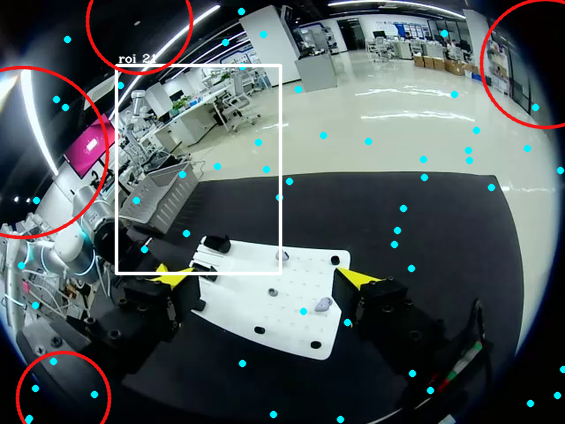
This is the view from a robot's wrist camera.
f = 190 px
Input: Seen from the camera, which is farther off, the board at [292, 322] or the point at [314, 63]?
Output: the point at [314, 63]
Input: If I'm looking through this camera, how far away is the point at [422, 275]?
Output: ~0.18 m
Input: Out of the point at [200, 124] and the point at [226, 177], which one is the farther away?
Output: the point at [200, 124]
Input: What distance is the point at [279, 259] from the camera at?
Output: ~0.26 m
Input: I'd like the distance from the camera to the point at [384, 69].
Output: ~3.20 m
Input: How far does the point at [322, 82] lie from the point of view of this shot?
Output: ~3.09 m
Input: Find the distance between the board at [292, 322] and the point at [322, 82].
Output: ~4.05 m
